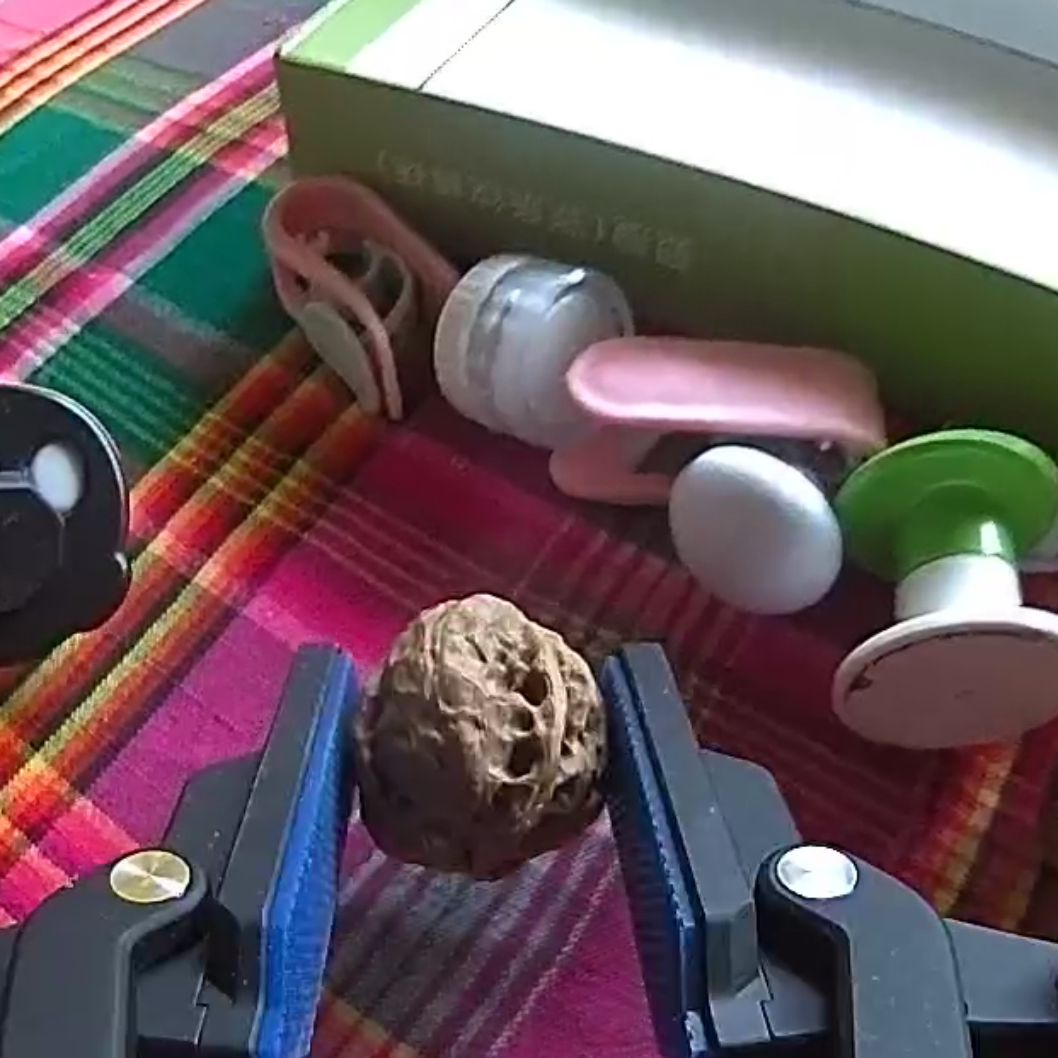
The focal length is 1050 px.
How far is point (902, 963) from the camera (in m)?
0.063
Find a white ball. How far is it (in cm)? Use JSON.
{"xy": [759, 532], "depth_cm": 13.2}
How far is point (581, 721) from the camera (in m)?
0.104
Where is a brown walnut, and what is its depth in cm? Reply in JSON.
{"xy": [481, 736], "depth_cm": 9.9}
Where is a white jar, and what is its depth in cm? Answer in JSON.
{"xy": [537, 345], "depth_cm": 15.0}
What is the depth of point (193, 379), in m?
0.181
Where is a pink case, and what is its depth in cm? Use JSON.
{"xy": [733, 404], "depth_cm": 14.2}
